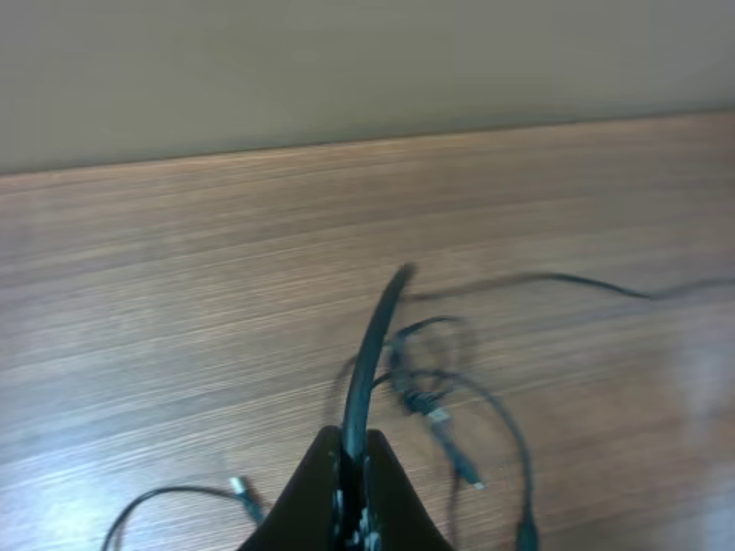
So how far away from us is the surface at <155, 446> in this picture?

Around 36.8cm.

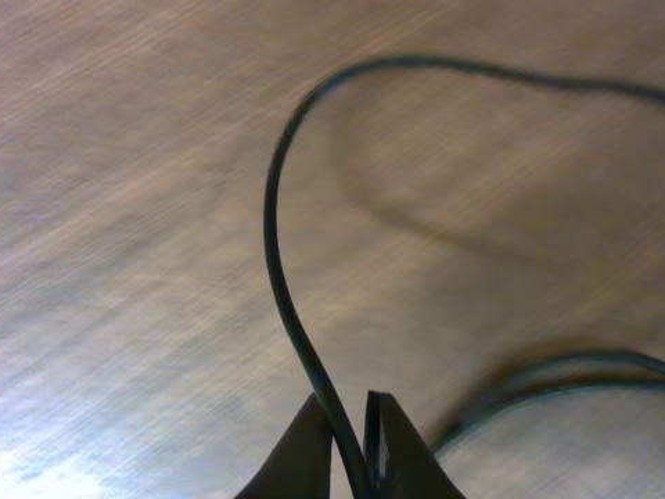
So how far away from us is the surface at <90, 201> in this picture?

Around 15.3cm.

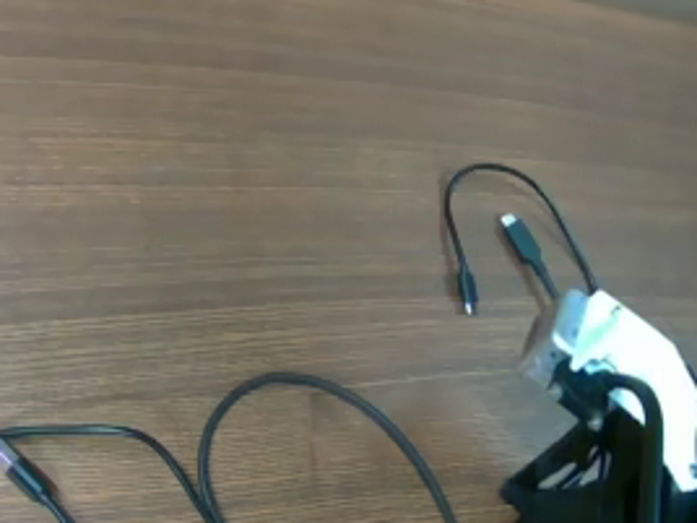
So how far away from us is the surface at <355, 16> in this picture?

Around 52.1cm.

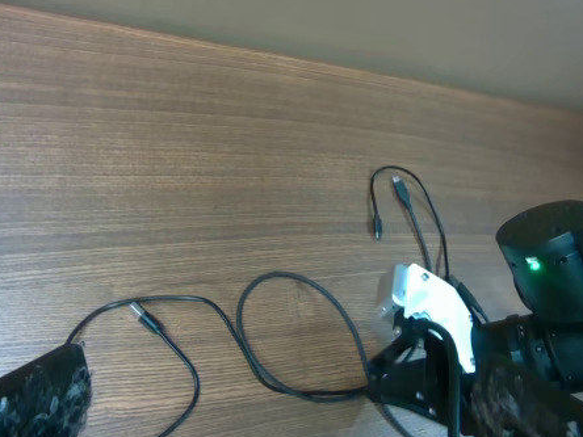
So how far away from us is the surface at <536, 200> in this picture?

Around 59.4cm.

